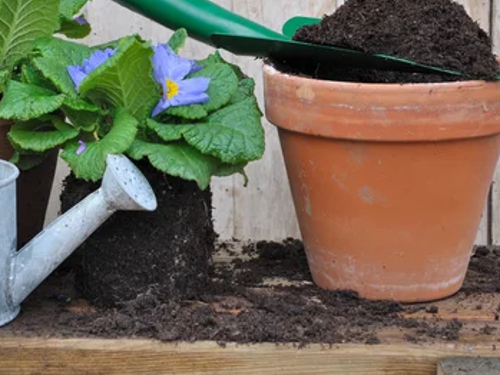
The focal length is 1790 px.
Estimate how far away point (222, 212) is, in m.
1.349
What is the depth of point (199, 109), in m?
1.057
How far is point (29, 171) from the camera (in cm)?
113.9
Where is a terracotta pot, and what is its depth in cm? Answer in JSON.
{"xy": [390, 178], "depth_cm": 105.0}
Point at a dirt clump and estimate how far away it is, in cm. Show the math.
Pixel: (401, 37)
Endpoints: (295, 35), (490, 40)
Span in pixels = √((490 - 295)² + (40 - 35)²) = 195 px
Physical span ≈ 11.5 cm
Depth = focal length × physical span / span in pixels = 1790 × 11.5 / 195 = 105.6 cm
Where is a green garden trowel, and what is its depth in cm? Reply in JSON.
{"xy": [227, 22], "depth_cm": 112.6}
